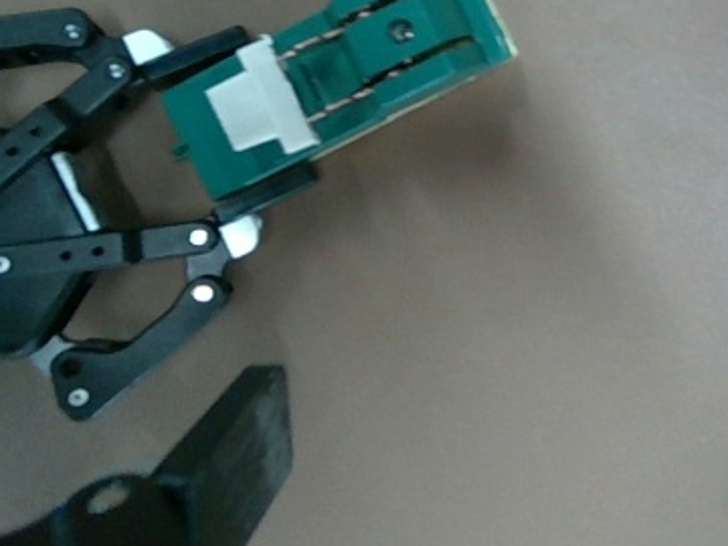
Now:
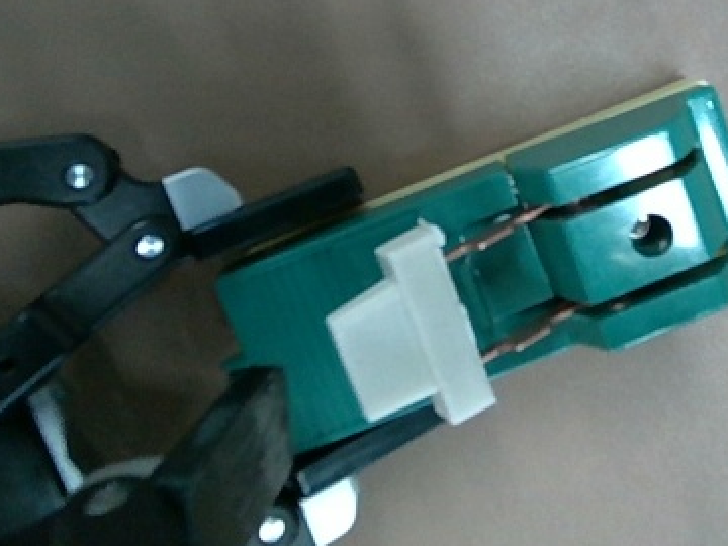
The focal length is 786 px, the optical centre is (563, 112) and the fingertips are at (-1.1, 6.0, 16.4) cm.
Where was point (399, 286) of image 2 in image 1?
[247, 71]
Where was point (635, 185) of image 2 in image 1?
[385, 0]
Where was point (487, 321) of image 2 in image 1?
[314, 99]
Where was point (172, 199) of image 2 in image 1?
[129, 47]
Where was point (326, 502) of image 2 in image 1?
[236, 229]
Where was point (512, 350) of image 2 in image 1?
[328, 113]
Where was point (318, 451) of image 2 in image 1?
[228, 195]
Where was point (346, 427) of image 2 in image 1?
[245, 179]
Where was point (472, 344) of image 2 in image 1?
[296, 106]
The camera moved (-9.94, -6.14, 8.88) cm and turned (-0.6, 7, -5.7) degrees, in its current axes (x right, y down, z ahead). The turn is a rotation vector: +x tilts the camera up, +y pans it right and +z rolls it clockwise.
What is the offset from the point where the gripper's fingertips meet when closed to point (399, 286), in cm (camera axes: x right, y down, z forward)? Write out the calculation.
In image 1: (247, 71)
Lens distortion: small
Without the rotation = (247, 71) rotated by (0.6, -7, 5.7) degrees = (135, 22)
Disparity in x = 135 - 399 = -264 px
Pixels from centre = 135 - 563 = -428 px
Depth = (focal length * move right - pixels from centre * move ahead) / disparity = (786 * (-9.94) - (-428) * 8.88) / (-264) = (-7812.84 - (-3800.64)) / (-264) = -4012.2 / (-264) = 15.2 cm
Right of the camera = (x - centre x) * depth / focal length = (399 - 563) * 15.2 / 786 = -3.2 cm
Down from the camera = (y - centre y) * depth / focal length = (286 - 112) * 15.2 / 786 = 3.4 cm
Offset = (right, down, depth) - fingertips = (-3.2, 3.4, 15.2) - (-1.1, 6.0, 16.4) = (-2.1, -2.6, -1.2) cm
Between the fingers? no
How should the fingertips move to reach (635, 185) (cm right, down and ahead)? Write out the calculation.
In image 1: (385, 0)
Lens distortion: small
Without the rotation = (385, 0) rotated by (0.6, -7, 5.7) degrees = (294, -35)
Disparity in x = 294 - 635 = -341 px
Pixels from centre = 294 - 563 = -269 px
Depth = (focal length * move right - pixels from centre * move ahead) / disparity = (786 * (-9.94) - (-269) * 8.88) / (-341) = (-7812.84 - (-2388.72)) / (-341) = -5424.12 / (-341) = 15.9 cm
Right of the camera = (x - centre x) * depth / focal length = (635 - 563) * 15.9 / 786 = 1.5 cm
Down from the camera = (y - centre y) * depth / focal length = (185 - 112) * 15.9 / 786 = 1.5 cm
Offset = (right, down, depth) - fingertips = (1.5, 1.5, 15.9) - (-1.1, 6.0, 16.4) = (2.6, -4.5, -0.5) cm
Between the fingers? no
